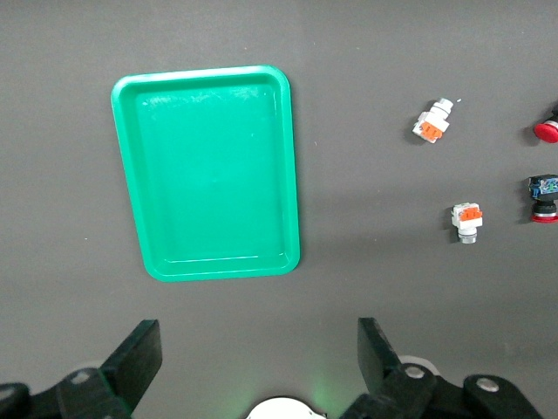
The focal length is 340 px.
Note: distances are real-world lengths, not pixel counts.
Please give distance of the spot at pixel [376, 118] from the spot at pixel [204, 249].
The segment joining the spot at pixel [376, 118] and the spot at pixel [204, 249] has a length of 0.358 meters.
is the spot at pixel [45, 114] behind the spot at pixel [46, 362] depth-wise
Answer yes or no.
no
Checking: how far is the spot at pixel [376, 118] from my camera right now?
From where the picture was taken, the spot at pixel [376, 118] is about 0.528 meters away.
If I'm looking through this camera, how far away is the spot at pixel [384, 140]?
The distance from the camera to the spot at pixel [384, 140] comes out to 0.538 meters.
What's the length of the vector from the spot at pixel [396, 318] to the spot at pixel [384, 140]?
The vector from the spot at pixel [396, 318] to the spot at pixel [384, 140] has a length of 0.331 meters.
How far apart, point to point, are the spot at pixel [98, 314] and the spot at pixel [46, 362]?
Measured point to point, the spot at pixel [98, 314] and the spot at pixel [46, 362] are 0.161 meters apart.
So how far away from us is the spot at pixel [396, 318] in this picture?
The camera is separated from the spot at pixel [396, 318] by 0.633 meters.
